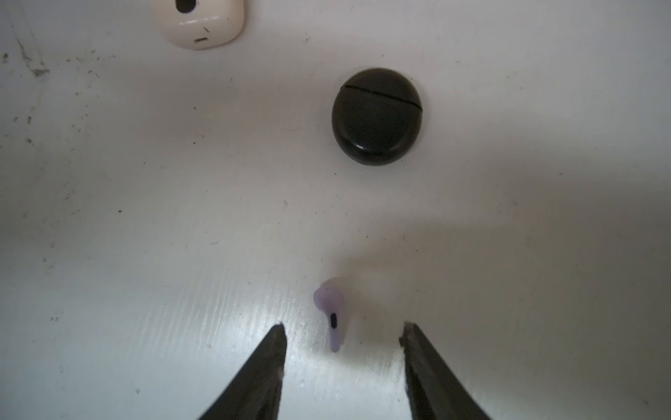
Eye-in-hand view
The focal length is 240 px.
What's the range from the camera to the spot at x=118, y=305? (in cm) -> approx. 14.2 centimeters
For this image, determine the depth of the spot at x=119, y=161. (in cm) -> approx. 15.1 centimeters
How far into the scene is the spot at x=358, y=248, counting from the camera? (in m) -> approx. 0.136 meters
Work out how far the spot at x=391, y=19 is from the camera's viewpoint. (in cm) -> approx. 14.8 centimeters
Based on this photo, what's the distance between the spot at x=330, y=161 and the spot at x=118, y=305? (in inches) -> approx. 6.0 inches
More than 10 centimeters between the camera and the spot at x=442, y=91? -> yes
